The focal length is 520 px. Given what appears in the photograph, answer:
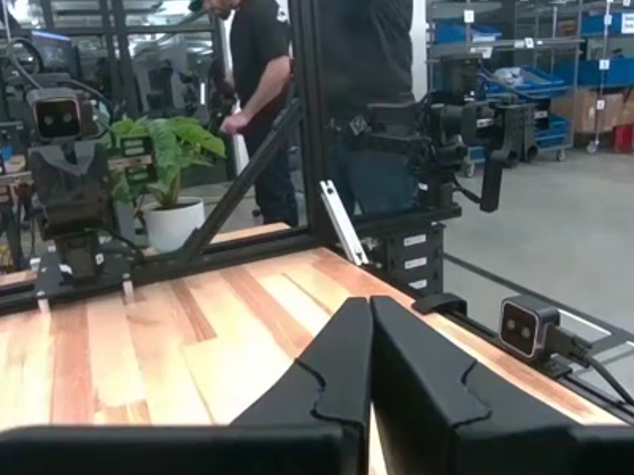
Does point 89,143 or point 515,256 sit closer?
point 89,143

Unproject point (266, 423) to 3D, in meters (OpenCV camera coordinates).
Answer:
(-0.006, 0.021, 0.057)

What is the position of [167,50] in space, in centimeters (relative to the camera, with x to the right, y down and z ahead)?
(-112.5, -141.4, 386.3)

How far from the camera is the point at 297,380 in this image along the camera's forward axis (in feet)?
0.23

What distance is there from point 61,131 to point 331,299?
14.65 inches

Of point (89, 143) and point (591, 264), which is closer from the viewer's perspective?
point (89, 143)

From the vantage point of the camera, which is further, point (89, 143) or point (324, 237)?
point (324, 237)

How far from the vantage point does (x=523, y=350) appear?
1.544ft

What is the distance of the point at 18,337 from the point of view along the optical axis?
62.0 cm

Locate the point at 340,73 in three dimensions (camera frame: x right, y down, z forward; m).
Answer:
(0.042, -0.289, 0.901)

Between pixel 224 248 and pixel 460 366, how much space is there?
0.78 m

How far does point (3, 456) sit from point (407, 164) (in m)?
0.95

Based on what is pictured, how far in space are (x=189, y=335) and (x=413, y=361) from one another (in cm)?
55.0

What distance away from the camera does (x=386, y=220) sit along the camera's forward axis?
0.91 m

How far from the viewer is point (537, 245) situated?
322.0 cm

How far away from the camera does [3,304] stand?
69.4cm

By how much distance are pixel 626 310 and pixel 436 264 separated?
184.3 centimetres

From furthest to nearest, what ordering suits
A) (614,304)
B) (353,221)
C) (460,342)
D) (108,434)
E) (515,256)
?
(515,256), (614,304), (353,221), (460,342), (108,434)

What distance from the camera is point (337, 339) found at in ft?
0.27

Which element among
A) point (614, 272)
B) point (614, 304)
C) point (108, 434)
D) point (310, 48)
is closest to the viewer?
point (108, 434)

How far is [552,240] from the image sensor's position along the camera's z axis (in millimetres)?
3264

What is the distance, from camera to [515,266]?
114.81 inches

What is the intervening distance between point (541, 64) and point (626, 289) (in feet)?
10.73
